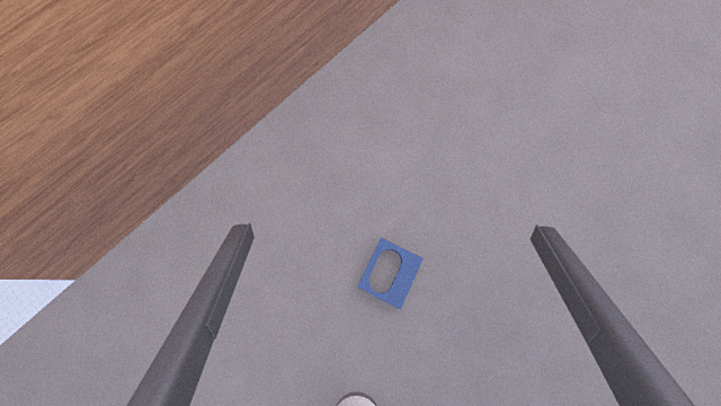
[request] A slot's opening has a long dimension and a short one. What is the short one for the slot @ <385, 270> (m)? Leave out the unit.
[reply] 0.029
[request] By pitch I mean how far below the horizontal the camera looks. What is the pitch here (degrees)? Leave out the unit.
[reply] 76
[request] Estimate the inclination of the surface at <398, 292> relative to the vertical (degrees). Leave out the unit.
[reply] 89
